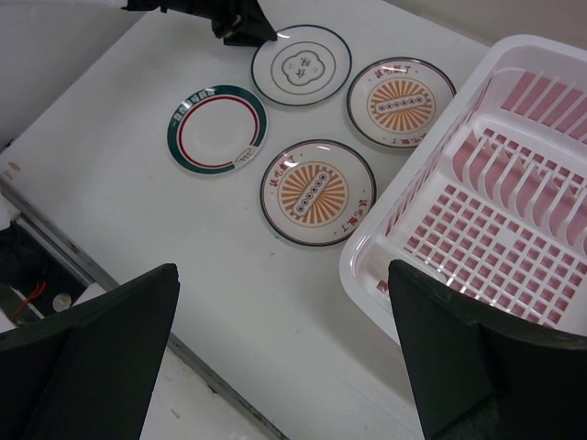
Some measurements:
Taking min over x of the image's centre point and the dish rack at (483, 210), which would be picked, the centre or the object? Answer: the centre
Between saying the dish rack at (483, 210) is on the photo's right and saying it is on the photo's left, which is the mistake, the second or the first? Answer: the second
